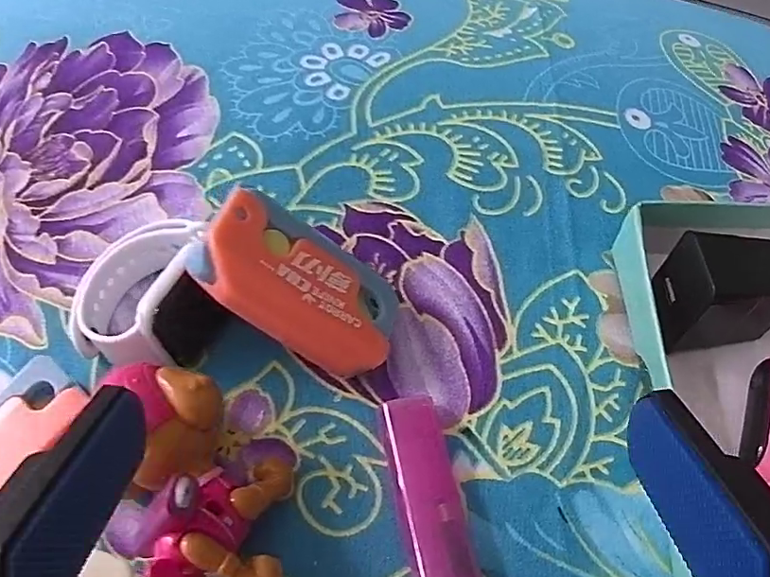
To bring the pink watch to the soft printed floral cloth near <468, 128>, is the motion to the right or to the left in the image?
left
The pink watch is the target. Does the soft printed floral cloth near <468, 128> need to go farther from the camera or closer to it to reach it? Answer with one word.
closer
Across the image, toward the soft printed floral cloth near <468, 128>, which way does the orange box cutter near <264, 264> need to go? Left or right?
right
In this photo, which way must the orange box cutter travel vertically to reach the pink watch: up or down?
down
